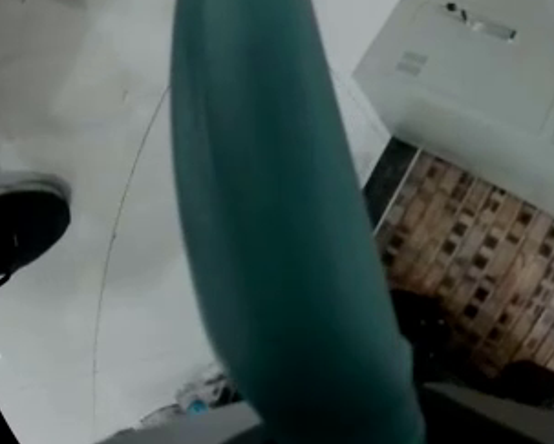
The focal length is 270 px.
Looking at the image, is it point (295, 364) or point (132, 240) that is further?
point (132, 240)

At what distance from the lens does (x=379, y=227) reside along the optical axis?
3.063ft

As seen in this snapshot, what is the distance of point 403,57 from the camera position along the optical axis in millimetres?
550

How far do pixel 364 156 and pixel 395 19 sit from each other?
420 millimetres

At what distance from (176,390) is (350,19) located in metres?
1.040

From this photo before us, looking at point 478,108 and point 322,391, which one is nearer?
point 322,391

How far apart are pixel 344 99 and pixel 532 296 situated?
81.1 centimetres

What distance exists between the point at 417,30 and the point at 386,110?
232 mm

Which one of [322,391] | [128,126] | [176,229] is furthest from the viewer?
[176,229]

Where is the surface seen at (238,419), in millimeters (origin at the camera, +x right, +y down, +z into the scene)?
(-13, 52, 65)

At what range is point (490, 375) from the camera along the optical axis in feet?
2.031

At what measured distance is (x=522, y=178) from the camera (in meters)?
0.514

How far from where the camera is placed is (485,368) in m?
0.636

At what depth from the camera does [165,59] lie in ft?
1.250

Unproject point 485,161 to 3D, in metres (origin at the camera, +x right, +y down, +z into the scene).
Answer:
(0.537, -0.182, 0.592)

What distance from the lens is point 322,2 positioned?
1.548 feet

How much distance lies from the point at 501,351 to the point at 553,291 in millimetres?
261

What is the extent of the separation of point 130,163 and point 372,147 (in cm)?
70.9

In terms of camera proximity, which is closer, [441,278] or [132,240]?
[132,240]

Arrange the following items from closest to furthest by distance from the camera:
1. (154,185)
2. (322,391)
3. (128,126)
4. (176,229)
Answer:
(322,391) → (128,126) → (154,185) → (176,229)

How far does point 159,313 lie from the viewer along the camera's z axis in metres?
0.592

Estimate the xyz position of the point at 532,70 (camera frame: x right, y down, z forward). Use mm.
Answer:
(483, -341, 372)

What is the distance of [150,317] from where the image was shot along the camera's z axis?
1.900ft
